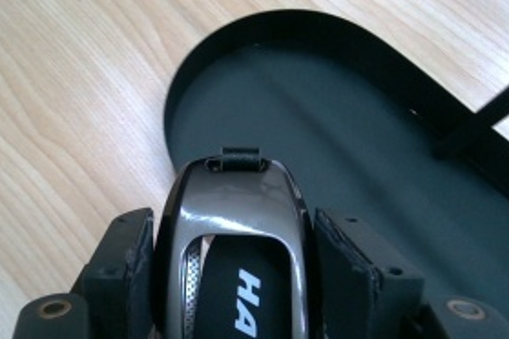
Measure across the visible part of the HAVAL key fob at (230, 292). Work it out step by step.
True size ~ 3.5 cm
Endpoints: (154, 292), (318, 292)
Size in the image = 318 - 154 = 164 px
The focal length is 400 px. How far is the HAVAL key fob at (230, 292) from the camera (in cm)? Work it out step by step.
Depth = focal length * true size / size in the image = 400 * 3.5 / 164 = 8.5 cm
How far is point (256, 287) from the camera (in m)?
0.083
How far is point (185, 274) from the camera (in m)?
0.084
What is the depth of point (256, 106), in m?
0.267
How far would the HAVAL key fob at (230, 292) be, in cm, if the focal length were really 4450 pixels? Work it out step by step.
Depth = focal length * true size / size in the image = 4450 * 3.5 / 164 = 95.0 cm
